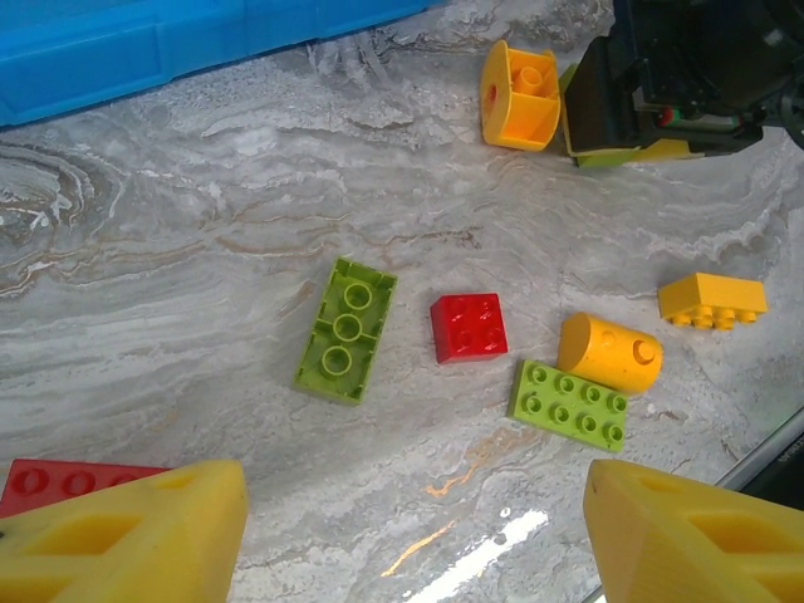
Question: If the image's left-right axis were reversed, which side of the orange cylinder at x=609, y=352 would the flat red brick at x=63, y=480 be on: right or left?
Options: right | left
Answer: right

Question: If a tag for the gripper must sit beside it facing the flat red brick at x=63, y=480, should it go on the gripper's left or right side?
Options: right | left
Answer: left

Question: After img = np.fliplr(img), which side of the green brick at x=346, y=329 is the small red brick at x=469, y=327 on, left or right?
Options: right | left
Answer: left

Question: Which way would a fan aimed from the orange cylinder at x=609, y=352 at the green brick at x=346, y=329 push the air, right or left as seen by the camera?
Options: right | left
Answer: left

